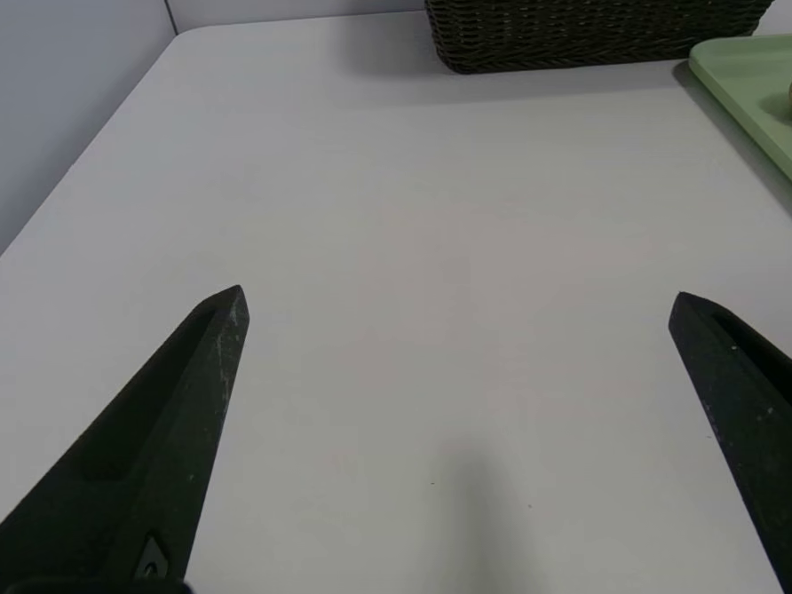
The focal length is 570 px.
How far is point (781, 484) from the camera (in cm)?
8.6
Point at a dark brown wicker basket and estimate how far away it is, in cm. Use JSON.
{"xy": [495, 34], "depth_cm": 40.9}
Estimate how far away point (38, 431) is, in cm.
22.1
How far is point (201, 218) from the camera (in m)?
0.319
